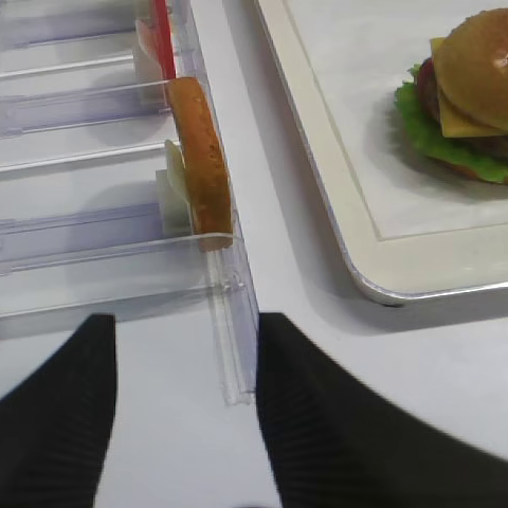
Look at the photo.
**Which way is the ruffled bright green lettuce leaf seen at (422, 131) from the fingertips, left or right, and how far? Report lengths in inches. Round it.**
About 7 in right, I think.

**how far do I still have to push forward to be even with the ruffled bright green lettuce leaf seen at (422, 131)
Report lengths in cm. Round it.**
Something like 26 cm.

